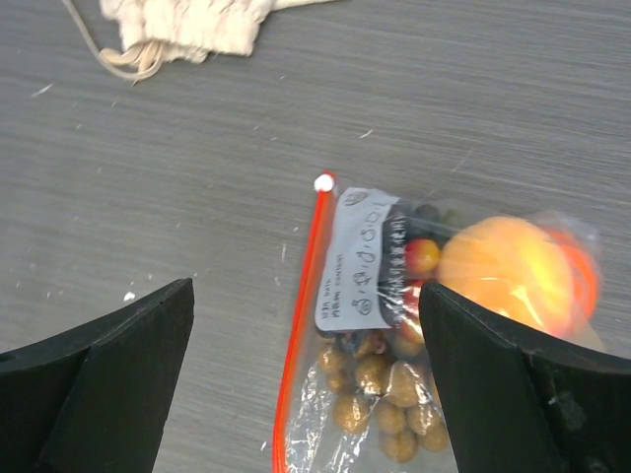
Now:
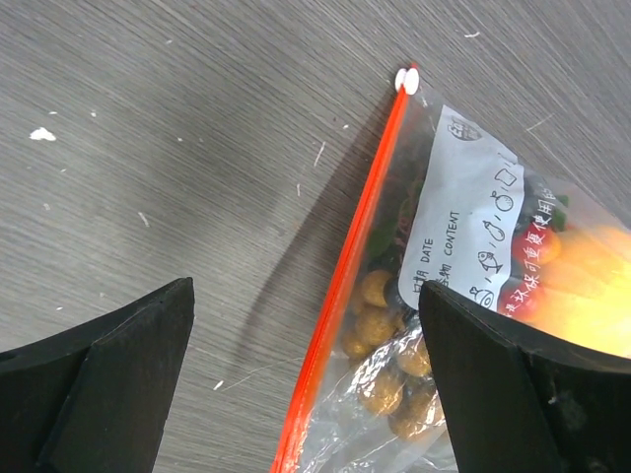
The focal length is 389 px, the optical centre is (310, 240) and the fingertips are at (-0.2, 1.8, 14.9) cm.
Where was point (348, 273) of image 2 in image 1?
[300, 324]
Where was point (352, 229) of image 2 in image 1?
[300, 293]
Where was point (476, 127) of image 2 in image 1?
[371, 191]
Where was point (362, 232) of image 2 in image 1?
[307, 293]
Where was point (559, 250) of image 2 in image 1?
[436, 252]
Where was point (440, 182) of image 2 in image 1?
[333, 240]
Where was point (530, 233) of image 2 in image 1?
[393, 247]
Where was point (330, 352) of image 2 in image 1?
[293, 384]
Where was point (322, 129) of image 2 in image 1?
[280, 236]
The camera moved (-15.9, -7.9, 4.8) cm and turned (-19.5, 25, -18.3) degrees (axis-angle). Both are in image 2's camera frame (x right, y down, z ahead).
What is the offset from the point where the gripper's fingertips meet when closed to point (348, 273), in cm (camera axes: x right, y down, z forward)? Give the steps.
Match in image 1: (300, 324)
Lens distortion: small
With the camera's turn undone = (300, 324) rotated by (19.5, -25, 18.3) degrees = (111, 154)
Shift in x = 111 - 348 = -237 px
Pixels from centre = 111 - 310 = -199 px
Depth = (focal length * move right - pixels from centre * move ahead) / shift = (389 * (-15.9) - (-199) * 4.8) / (-237) = (-6185.1 - (-955.2)) / (-237) = -5229.9 / (-237) = 22.1 cm
Right of the camera = (x - centre x) * depth / focal length = (348 - 310) * 22.1 / 389 = 2.2 cm
Down from the camera = (y - centre y) * depth / focal length = (273 - 240) * 22.1 / 389 = 1.9 cm
From the fingertips = (right, down, depth) - fingertips = (2.2, 1.9, 22.1) - (-0.2, 1.8, 14.9) = (2.4, 0.1, 7.2) cm
Would closing now pinch that exact spot? no
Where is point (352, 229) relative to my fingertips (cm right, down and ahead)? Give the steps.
Match in image 1: (300, 293)
Lens distortion: small
With the camera's turn undone = (300, 293) rotated by (19.5, -25, 18.3) degrees = (120, 120)
Shift in x = 120 - 352 = -232 px
Pixels from centre = 120 - 310 = -190 px
Depth = (focal length * move right - pixels from centre * move ahead) / shift = (389 * (-15.9) - (-190) * 4.8) / (-232) = (-6185.1 - (-912)) / (-232) = -5273.1 / (-232) = 22.7 cm
Right of the camera = (x - centre x) * depth / focal length = (352 - 310) * 22.7 / 389 = 2.5 cm
Down from the camera = (y - centre y) * depth / focal length = (229 - 240) * 22.7 / 389 = -0.6 cm
From the fingertips = (right, down, depth) - fingertips = (2.5, -0.6, 22.7) - (-0.2, 1.8, 14.9) = (2.7, -2.4, 7.8) cm
Would closing now pinch that exact spot? no
